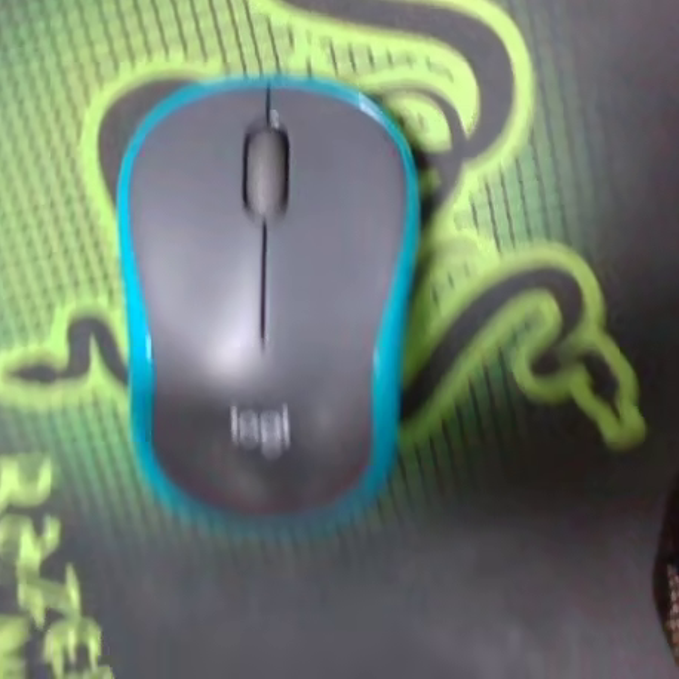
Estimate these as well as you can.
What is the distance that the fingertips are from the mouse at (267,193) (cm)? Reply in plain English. Looks like 6.8cm.
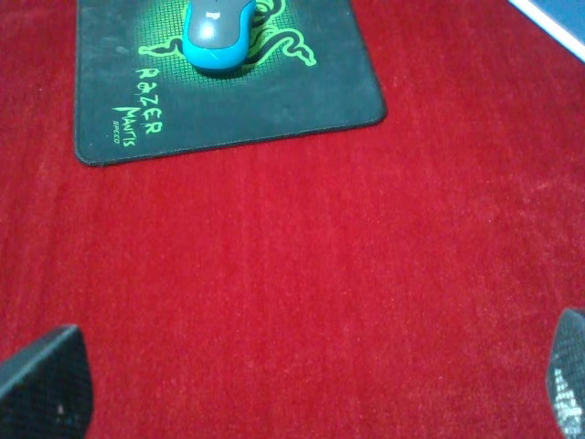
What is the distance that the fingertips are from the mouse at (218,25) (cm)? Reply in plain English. Looks like 38.3cm.
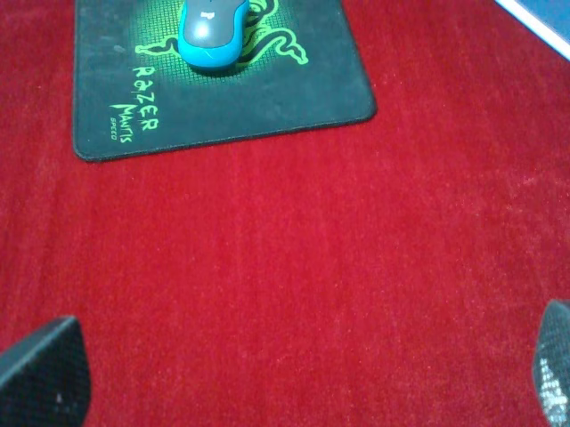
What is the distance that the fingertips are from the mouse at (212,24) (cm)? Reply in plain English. Looks like 38.3cm.
